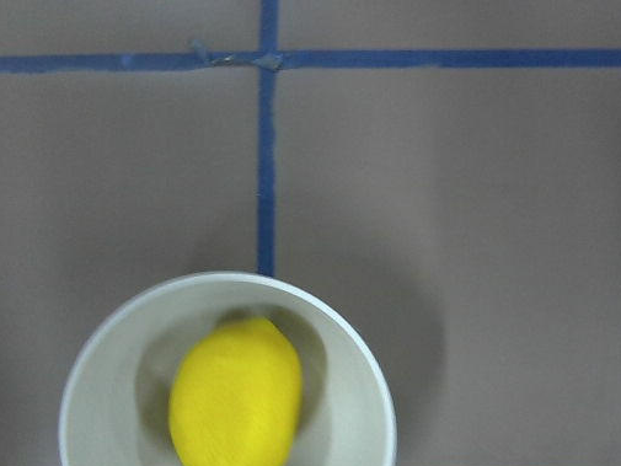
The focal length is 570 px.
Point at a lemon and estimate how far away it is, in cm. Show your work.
Location: (237, 381)
Edge pixels: (169, 408), (298, 408)
Apparent span = 298 - 169 = 129 px
Actual span ~ 6.2 cm
Distance = focal length * actual span / apparent span = 570 * 6.2 / 129 = 27.4 cm
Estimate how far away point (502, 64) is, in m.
0.31
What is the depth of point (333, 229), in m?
0.32
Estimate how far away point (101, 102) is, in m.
0.32
